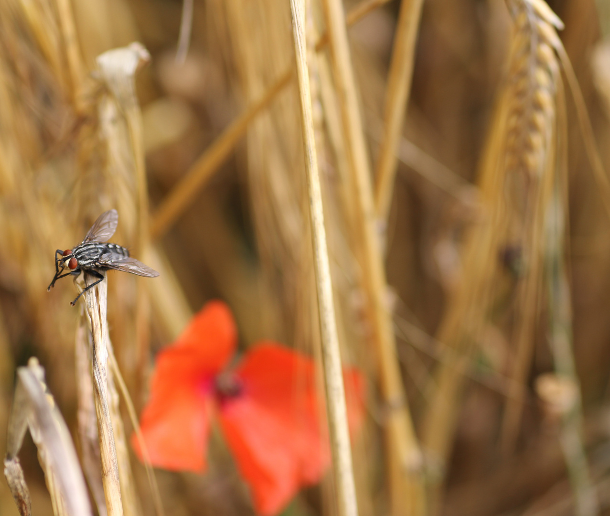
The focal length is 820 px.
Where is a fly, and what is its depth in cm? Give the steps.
Pixel: (97, 255)
Edges: (55, 264), (127, 249)
Size in pixels = sqrt((127 - 55)**2 + (264 - 249)**2) = 74 px
Actual size ~ 1.0 cm
Depth = focal length * actual size / size in pixels = 820 * 1.0 / 74 = 11.1 cm
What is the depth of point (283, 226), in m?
0.149
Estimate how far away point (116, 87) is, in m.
0.109
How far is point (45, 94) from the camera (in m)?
0.151
